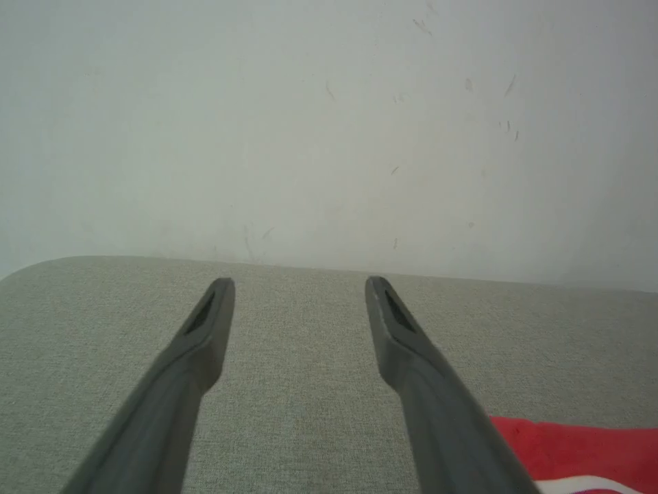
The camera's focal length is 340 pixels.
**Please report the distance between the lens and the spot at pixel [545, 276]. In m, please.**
Looks like 0.661 m.

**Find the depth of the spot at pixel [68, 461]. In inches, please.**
Around 7.6 in.

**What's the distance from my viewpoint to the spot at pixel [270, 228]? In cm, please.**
59.0 cm from the camera.

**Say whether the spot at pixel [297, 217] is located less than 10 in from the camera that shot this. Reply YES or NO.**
NO

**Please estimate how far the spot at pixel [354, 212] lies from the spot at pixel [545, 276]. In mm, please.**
Somewhere around 397 mm.

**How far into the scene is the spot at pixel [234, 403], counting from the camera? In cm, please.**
The camera is 24.2 cm from the spot at pixel [234, 403].

